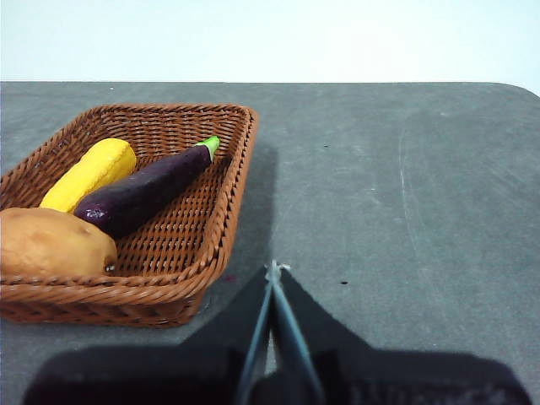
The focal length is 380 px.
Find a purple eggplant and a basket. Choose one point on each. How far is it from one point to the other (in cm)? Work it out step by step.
Purple eggplant: pixel (119, 207), depth ≈ 29.4 cm
Basket: pixel (177, 253), depth ≈ 30.6 cm
Offset across the image ≈ 5.6 cm
Depth offset = 30.6 - 29.4 = 1.2 cm
Total distance = √(offset across the image² + depth offset²) = √(5.6² + 1.2²) = 5.7 cm
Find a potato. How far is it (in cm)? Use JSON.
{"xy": [45, 242], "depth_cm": 23.2}
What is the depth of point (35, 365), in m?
0.236
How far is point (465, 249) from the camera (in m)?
0.323
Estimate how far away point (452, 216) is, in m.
0.362
